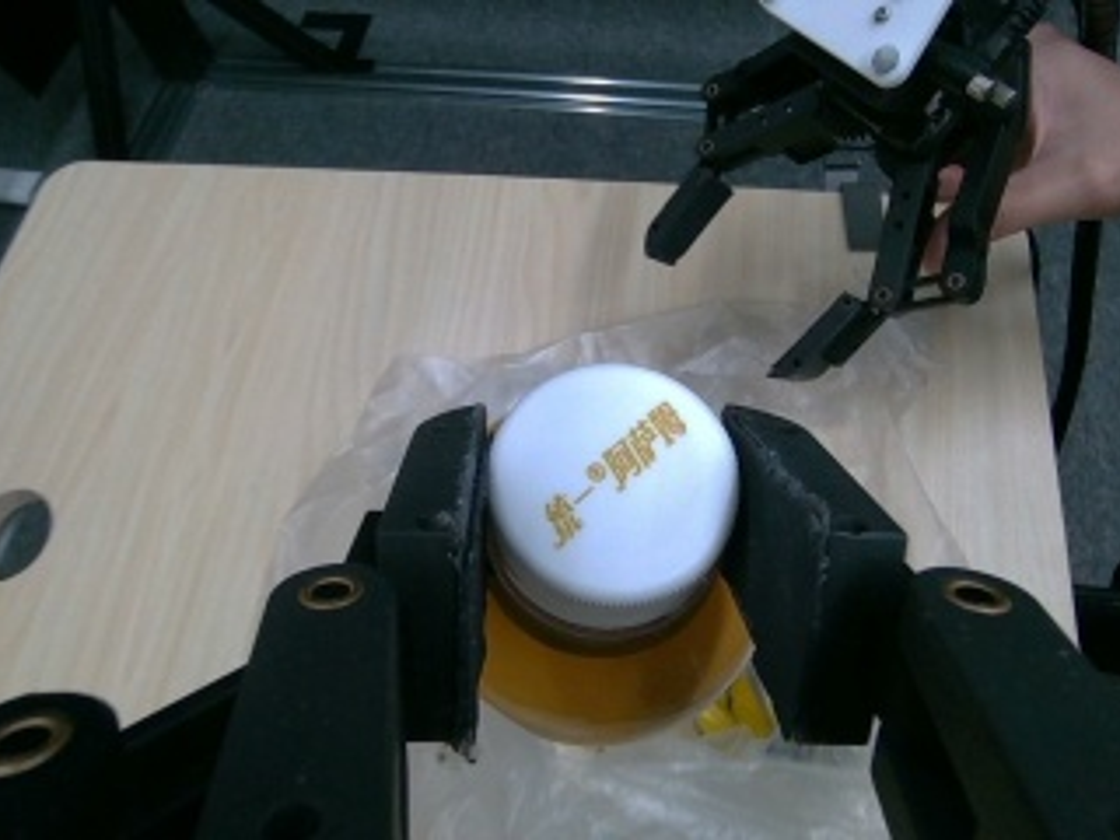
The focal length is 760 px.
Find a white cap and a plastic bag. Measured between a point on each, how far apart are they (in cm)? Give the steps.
White cap: pixel (614, 488), depth ≈ 9.1 cm
Plastic bag: pixel (670, 785), depth ≈ 31.4 cm
Difference in the image plane ≈ 15.1 cm
Depth difference = 31.4 − 9.1 = 22.3 cm
Total distance = √(difference in the image plane² + depth difference²) = √(15.1² + 22.3²) = 26.9 cm
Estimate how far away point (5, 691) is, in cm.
36.2
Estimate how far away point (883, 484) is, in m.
0.34
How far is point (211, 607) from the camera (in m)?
0.37
